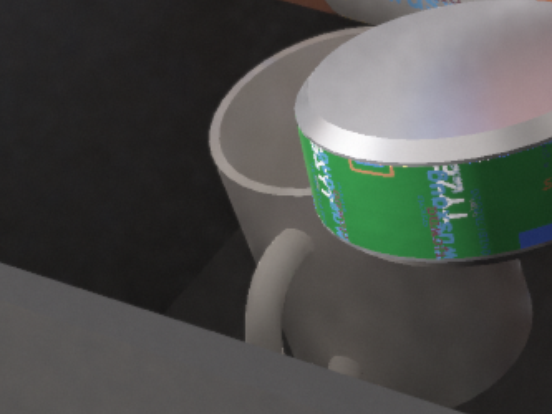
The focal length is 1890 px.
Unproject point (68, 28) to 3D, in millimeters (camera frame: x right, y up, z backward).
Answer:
(-63, 55, -575)

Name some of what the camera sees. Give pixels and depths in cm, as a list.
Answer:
- can [474,133]: 43.7 cm

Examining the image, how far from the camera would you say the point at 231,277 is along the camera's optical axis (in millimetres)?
642

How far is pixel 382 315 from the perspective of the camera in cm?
54.2

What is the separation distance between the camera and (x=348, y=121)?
45.5 centimetres

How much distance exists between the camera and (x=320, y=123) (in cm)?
45.9

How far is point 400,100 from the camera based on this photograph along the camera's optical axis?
45.9cm

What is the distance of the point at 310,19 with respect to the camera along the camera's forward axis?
0.669m

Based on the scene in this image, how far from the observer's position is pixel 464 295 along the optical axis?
548 millimetres

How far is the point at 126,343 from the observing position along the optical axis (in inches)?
14.71
